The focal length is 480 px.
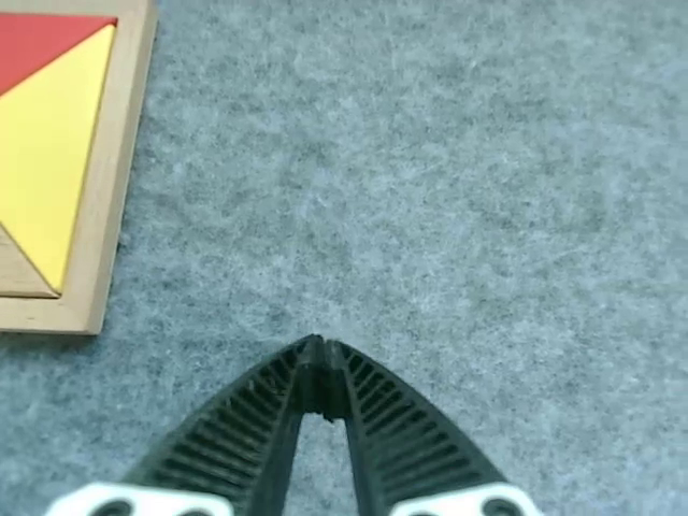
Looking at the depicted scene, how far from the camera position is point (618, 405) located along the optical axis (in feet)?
0.471

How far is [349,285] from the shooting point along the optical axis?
15.2cm

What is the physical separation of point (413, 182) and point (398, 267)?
0.100 ft

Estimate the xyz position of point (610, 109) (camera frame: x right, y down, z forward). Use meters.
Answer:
(0.090, -0.053, 0.173)

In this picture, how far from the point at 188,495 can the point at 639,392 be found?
130 mm

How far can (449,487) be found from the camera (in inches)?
3.17

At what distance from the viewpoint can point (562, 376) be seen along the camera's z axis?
0.146 m

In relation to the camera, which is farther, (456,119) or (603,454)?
(456,119)

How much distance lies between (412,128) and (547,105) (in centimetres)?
5.0

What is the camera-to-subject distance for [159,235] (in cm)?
15.5

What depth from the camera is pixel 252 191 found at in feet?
0.525

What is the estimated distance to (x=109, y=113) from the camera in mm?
157

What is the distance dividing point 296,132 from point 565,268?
0.100 metres

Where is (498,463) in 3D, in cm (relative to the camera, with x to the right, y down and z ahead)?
(4.0, 5.8, 13.8)

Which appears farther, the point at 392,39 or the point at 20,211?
the point at 392,39

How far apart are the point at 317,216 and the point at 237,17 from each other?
0.278 feet

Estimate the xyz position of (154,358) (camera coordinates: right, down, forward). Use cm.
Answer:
(-6.0, 3.0, 14.4)

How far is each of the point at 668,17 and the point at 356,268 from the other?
0.516 ft

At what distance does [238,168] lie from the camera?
0.162 meters

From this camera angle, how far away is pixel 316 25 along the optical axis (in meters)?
0.180

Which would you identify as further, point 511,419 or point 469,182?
point 469,182
